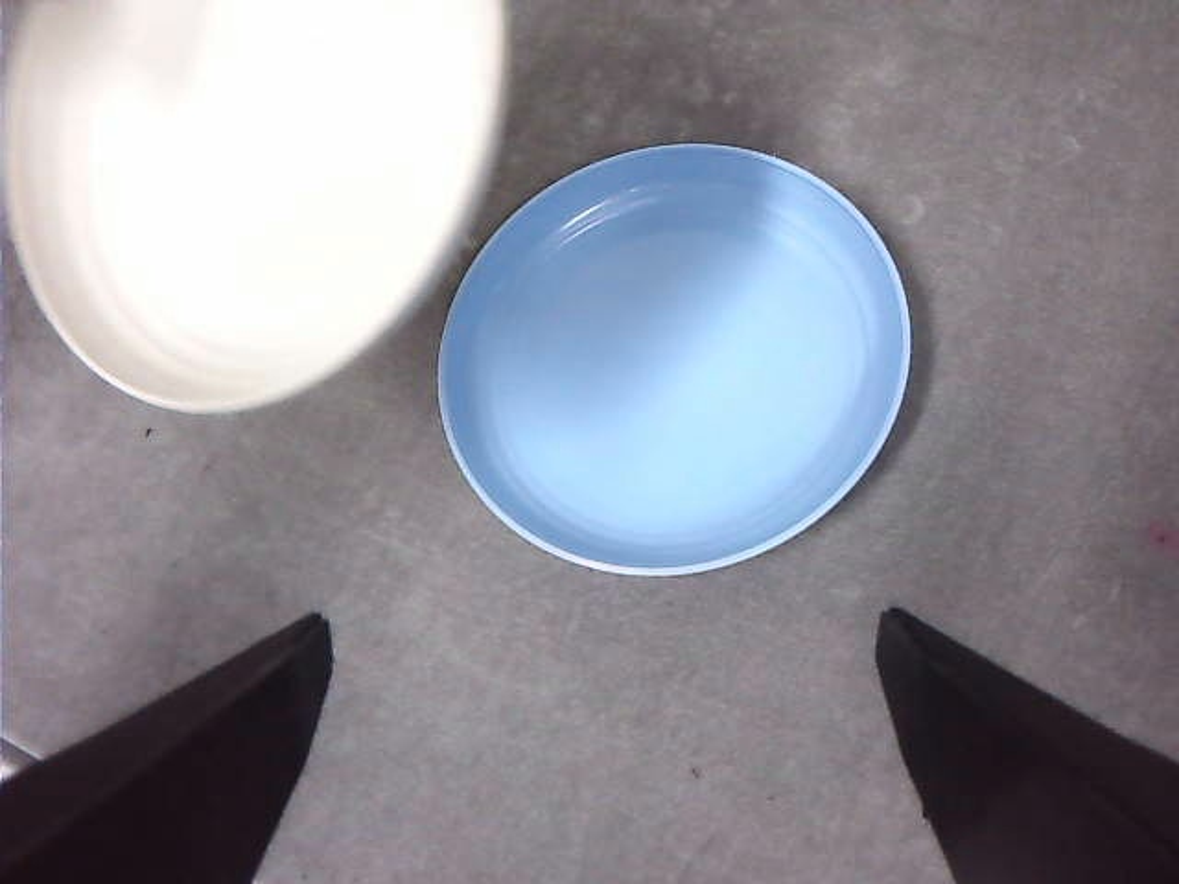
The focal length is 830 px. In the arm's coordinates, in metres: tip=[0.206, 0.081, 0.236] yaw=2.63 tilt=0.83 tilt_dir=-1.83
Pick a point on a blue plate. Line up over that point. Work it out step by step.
Blue plate: at (677, 360)
Spot straight below the gripper: (754, 750)
Offset right in the picture: about -0.022 m
Offset up in the picture: about 0.163 m
Picture right, in the arm's axes = (cos(yaw), sin(yaw)) = (cos(2.63), sin(2.63)) = (-0.872, 0.490)
Picture up, in the arm's axes = (-sin(yaw), cos(yaw)) = (-0.490, -0.872)
Move = offset right * picture right + offset up * picture up = -0.022 * (-0.872, 0.490) + 0.163 * (-0.490, -0.872) = (-0.061, -0.153) m
Target = tip + move = (0.206, 0.081) + (-0.061, -0.153) = (0.145, -0.072) m
Length of the move = sqrt((-0.061)^2 + (-0.153)^2) = 0.165 m
Lined up already (within 0.02 m)? 0.165 >= 0.02, so no
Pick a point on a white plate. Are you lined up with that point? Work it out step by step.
White plate: at (240, 185)
Spot straight below the gripper: (754, 750)
Offset right in the picture: about -0.159 m
Offset up in the picture: about 0.186 m
Picture right, in the arm's axes = (cos(yaw), sin(yaw)) = (cos(2.63), sin(2.63)) = (-0.872, 0.490)
Picture up, in the arm's axes = (-sin(yaw), cos(yaw)) = (-0.490, -0.872)
Move = offset right * picture right + offset up * picture up = -0.159 * (-0.872, 0.490) + 0.186 * (-0.490, -0.872) = (0.048, -0.240) m
Target = tip + move = (0.206, 0.081) + (0.048, -0.240) = (0.254, -0.159) m
Length of the move = sqrt(0.048^2 + (-0.240)^2) = 0.245 m
Lined up (within 0.02 m)? 0.245 >= 0.02, so no
